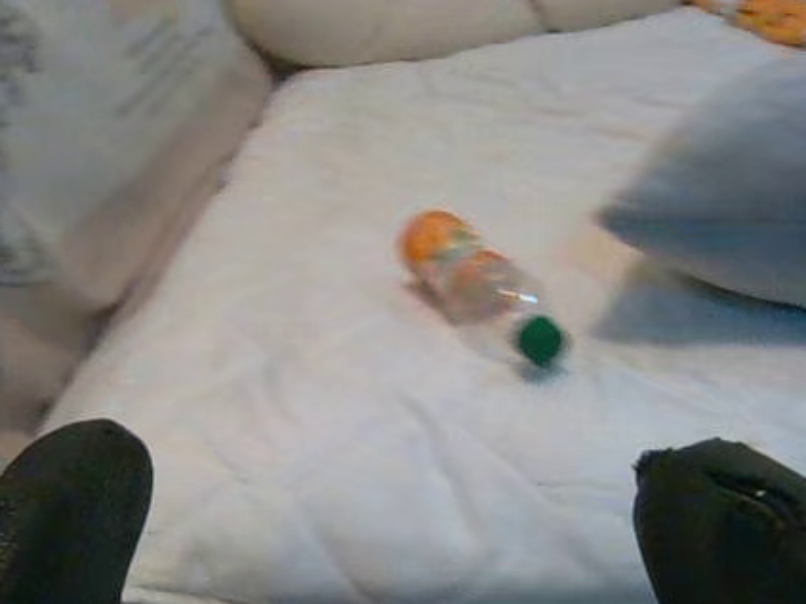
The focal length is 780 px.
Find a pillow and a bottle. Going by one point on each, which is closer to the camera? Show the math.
Pillow: pixel (791, 191), depth ~ 43.7 cm
Bottle: pixel (490, 296), depth ~ 54.0 cm
Compare the depths: 43.7 < 54.0
Answer: pillow
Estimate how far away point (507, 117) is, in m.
0.970
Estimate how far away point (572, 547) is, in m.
0.436
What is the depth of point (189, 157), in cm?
93.4
